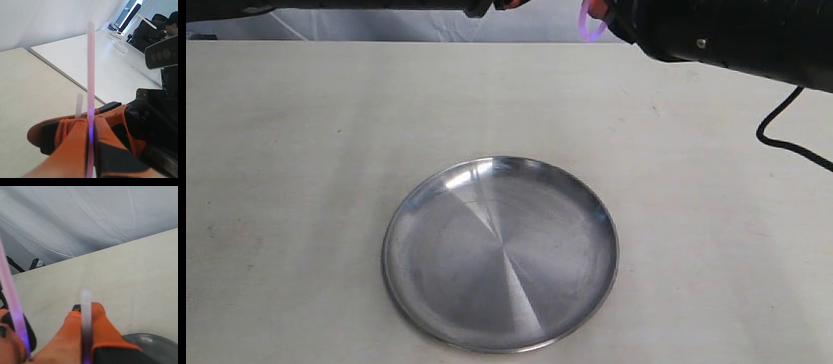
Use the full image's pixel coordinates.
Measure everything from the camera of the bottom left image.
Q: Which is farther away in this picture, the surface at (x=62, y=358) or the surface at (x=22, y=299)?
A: the surface at (x=22, y=299)
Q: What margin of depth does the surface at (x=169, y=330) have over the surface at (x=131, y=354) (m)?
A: around 0.321 metres
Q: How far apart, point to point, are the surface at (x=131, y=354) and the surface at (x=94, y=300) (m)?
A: around 0.474 metres
